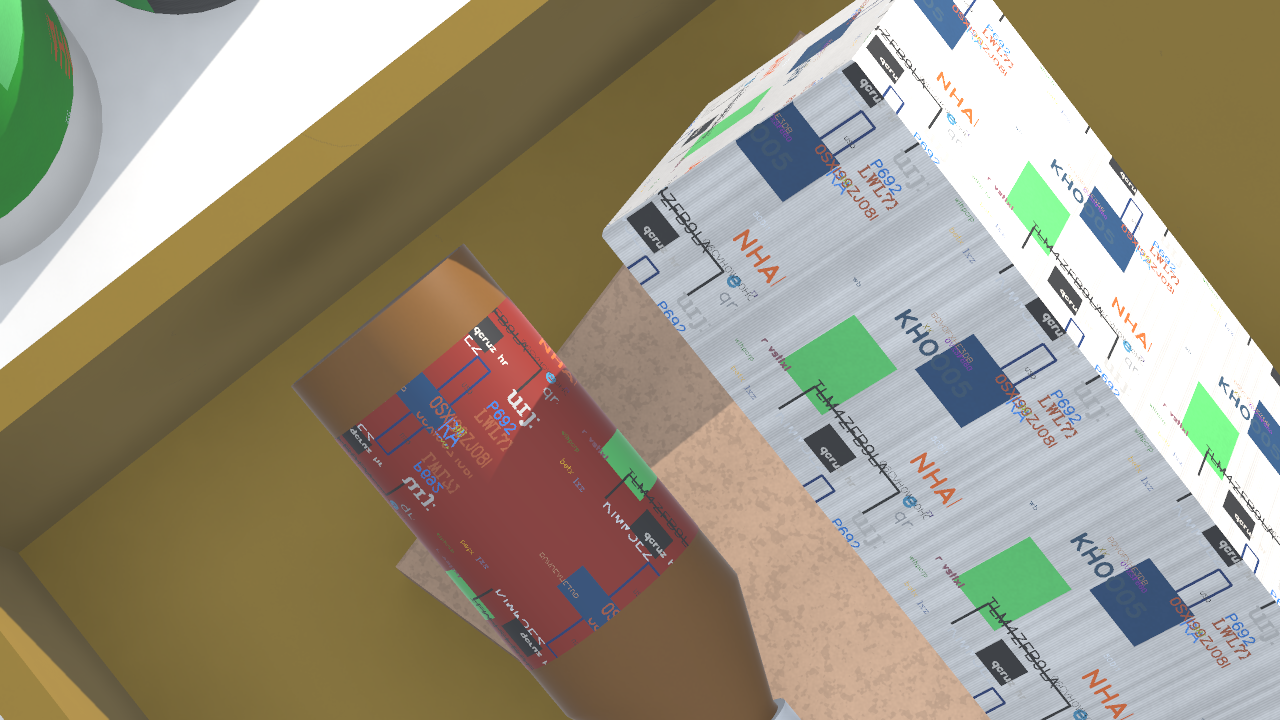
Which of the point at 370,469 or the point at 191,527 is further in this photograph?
the point at 191,527

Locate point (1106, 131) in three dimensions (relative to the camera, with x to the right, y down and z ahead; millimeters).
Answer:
(116, -57, 762)

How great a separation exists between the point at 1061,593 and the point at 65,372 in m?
0.21

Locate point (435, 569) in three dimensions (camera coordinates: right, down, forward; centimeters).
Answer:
(-4.7, 4.9, 71.3)

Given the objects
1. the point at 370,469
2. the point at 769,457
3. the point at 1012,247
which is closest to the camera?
the point at 1012,247

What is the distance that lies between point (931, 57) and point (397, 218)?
0.17 m

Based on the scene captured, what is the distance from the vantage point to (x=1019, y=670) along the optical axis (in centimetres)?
62.7

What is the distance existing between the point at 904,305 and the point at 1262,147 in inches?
7.78

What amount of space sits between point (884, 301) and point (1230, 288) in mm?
185

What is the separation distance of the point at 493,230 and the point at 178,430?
9.1cm

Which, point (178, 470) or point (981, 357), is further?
point (178, 470)

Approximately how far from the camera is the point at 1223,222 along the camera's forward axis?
0.76 meters

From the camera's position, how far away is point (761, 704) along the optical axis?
679 mm

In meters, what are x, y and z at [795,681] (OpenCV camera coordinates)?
(0.036, 0.074, 0.709)

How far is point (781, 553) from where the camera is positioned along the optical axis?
713mm

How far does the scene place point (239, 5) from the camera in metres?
0.77

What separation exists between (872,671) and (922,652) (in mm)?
12

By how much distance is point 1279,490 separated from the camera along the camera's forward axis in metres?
0.63

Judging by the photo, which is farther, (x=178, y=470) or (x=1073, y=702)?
(x=178, y=470)

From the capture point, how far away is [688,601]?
2.181 feet

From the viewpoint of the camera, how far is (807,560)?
713 millimetres

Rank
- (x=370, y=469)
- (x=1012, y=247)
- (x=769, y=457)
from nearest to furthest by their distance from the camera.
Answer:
(x=1012, y=247) → (x=370, y=469) → (x=769, y=457)

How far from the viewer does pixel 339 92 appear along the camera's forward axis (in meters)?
0.77
